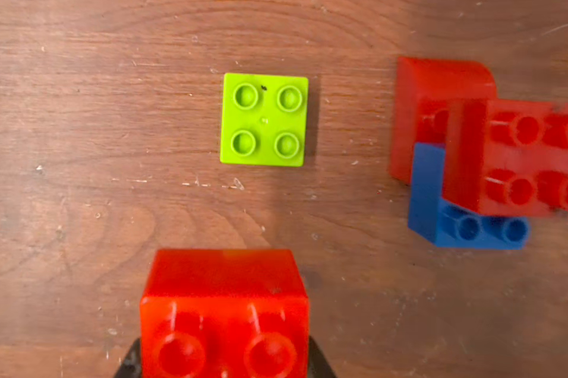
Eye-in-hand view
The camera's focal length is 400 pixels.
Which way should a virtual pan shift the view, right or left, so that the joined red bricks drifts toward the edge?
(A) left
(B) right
A
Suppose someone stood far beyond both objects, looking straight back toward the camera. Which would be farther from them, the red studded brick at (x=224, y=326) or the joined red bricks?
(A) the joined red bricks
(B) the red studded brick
B
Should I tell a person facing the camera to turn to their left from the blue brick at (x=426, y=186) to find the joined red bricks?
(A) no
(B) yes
B
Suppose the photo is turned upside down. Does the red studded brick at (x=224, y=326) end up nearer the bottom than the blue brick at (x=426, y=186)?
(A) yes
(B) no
B
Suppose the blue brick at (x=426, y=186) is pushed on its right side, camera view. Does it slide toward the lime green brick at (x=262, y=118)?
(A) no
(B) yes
B
